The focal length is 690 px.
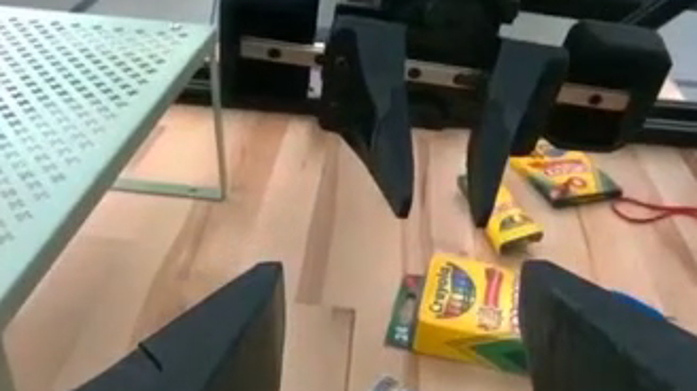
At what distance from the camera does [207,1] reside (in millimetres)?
3381

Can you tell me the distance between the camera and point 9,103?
385 mm

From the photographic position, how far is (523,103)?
261 millimetres

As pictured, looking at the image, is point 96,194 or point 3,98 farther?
point 3,98

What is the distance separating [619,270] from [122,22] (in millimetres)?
418

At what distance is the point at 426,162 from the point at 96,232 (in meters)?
0.297

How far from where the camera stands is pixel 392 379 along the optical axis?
1.328 ft

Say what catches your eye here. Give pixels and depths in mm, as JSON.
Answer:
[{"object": "crayon boxes", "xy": [468, 307], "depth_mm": 452}]

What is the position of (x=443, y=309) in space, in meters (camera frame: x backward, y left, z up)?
(-0.449, -0.061, -0.073)

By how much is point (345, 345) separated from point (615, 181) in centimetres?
32.9

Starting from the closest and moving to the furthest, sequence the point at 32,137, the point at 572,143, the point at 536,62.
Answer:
the point at 536,62 → the point at 572,143 → the point at 32,137

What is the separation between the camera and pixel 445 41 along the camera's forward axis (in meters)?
0.286

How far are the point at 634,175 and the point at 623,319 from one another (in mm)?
614

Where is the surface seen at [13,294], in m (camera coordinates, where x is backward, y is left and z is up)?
(-0.263, 0.128, -0.038)

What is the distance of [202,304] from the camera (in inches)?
3.42

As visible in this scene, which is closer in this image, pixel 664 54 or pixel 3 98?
pixel 664 54

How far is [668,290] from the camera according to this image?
1.686 ft

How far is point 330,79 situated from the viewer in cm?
28.8
